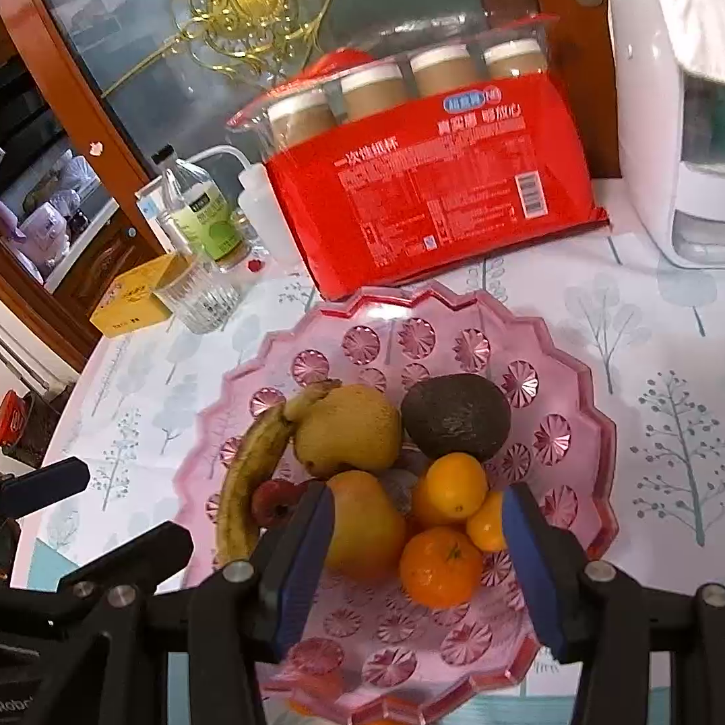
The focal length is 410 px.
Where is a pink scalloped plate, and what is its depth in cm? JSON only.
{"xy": [416, 339], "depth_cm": 29.5}
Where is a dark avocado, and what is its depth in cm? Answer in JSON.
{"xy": [457, 416], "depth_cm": 22.6}
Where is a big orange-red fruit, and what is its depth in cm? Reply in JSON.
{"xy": [362, 524], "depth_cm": 20.4}
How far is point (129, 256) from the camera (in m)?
1.249
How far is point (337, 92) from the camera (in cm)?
28.5
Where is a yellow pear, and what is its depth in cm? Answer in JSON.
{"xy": [349, 436], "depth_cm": 24.0}
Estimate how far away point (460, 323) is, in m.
0.276
